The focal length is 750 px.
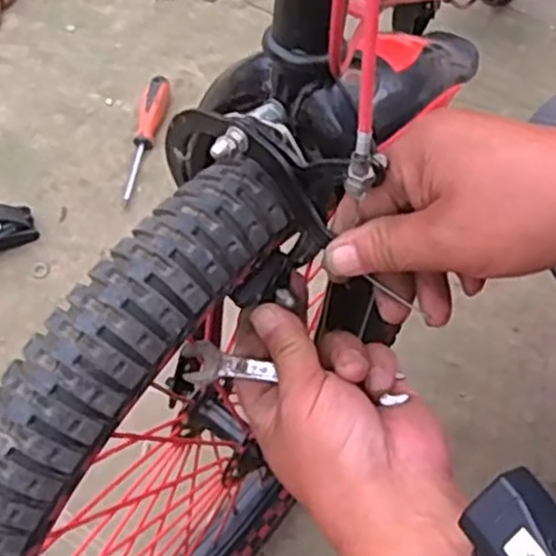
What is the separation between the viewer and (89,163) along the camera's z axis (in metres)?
0.985

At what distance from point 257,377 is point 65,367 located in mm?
109

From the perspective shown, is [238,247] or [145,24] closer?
[238,247]

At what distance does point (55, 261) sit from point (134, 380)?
0.630 metres

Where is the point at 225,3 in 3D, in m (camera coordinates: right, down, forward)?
(-0.077, -0.406, 1.095)

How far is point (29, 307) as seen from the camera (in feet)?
2.960

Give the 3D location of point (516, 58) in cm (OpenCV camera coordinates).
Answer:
(33.6, -31.0, 101.7)

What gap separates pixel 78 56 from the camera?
3.528 feet

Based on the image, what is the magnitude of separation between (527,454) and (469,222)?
0.568m

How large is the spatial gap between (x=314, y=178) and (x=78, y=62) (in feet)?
2.729

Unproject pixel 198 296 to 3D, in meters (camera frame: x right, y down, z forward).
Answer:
(-0.036, 0.008, 0.342)

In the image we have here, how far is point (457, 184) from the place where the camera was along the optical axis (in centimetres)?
29.2

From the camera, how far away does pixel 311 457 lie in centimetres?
35.3

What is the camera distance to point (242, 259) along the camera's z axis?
0.355 meters

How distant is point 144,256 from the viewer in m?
0.340

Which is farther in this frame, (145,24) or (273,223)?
(145,24)

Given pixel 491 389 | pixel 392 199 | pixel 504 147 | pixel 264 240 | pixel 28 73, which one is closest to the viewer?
pixel 504 147

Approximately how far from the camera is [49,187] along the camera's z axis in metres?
0.968

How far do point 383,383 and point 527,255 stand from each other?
0.123 meters

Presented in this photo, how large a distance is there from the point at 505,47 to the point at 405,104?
2.316 feet

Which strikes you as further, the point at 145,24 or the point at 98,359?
the point at 145,24

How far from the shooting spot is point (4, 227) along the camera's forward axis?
91.1 centimetres

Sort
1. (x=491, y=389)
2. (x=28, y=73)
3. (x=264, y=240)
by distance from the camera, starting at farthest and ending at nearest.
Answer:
(x=28, y=73) → (x=491, y=389) → (x=264, y=240)
